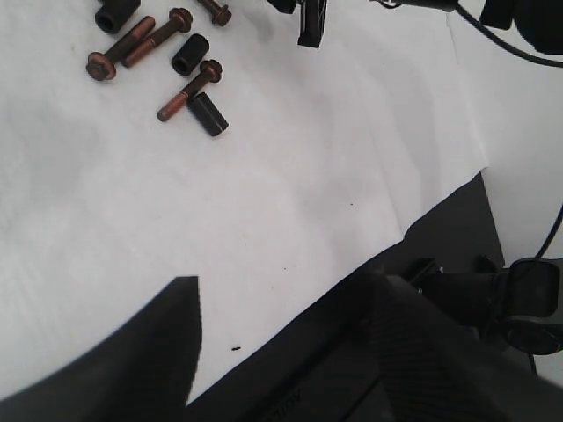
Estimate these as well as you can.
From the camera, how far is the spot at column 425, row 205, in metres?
0.612 metres.
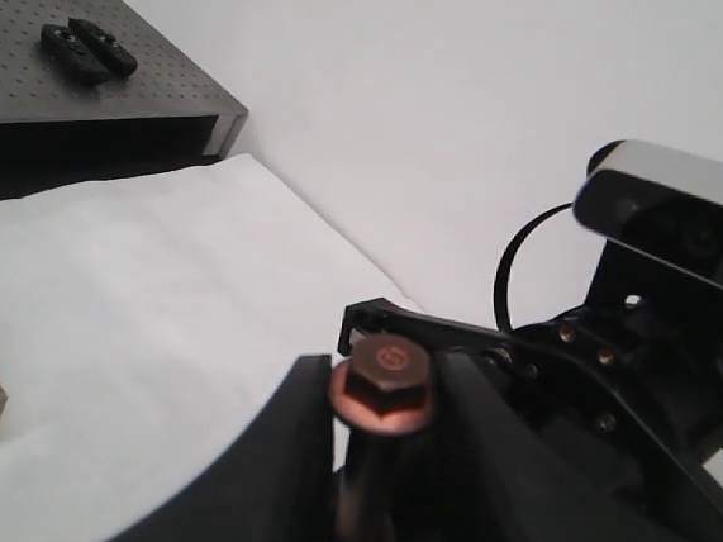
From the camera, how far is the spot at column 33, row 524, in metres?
0.401 metres.
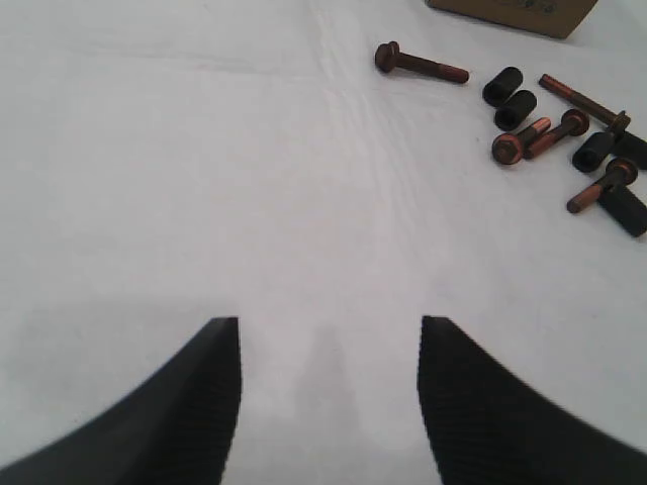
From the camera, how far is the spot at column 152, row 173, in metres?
0.228 metres.
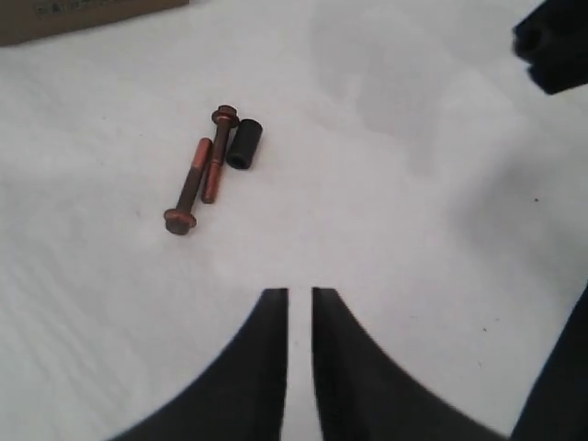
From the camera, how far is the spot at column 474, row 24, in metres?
0.466 metres.
